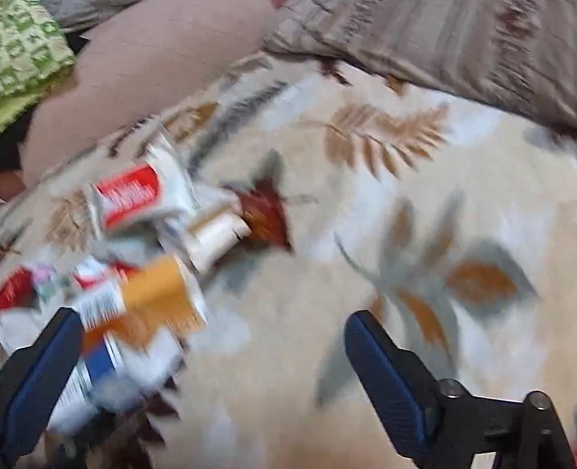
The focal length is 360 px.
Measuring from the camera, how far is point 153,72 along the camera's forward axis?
578mm

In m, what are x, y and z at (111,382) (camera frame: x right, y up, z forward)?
(-0.105, -0.095, 0.188)

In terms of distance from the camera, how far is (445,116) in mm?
344

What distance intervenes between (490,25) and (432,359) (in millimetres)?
379

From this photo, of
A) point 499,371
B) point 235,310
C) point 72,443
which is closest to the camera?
point 72,443

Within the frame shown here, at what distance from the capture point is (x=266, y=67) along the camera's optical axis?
587mm

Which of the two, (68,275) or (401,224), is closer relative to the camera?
(401,224)

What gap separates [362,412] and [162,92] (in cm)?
62.1

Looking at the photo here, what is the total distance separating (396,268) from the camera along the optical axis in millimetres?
240

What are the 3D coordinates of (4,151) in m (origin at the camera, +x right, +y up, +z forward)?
(-0.537, 0.158, 0.508)

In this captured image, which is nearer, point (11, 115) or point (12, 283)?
point (12, 283)

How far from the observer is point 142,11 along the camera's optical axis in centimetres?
57.2

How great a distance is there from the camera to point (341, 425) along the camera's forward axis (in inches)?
6.91

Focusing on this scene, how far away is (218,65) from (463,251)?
57.8 cm

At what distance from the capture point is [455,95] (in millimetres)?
370

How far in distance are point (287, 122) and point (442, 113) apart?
0.181 m

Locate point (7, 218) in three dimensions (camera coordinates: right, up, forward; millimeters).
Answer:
(-464, 21, 460)

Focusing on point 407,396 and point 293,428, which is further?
point 293,428

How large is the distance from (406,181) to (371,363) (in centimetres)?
22.5

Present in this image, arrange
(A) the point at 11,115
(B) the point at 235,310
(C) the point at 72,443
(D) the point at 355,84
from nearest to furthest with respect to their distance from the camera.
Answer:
(C) the point at 72,443, (B) the point at 235,310, (D) the point at 355,84, (A) the point at 11,115

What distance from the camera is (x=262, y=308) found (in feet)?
0.809

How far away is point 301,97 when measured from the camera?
1.435 ft

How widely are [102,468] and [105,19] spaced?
765 millimetres
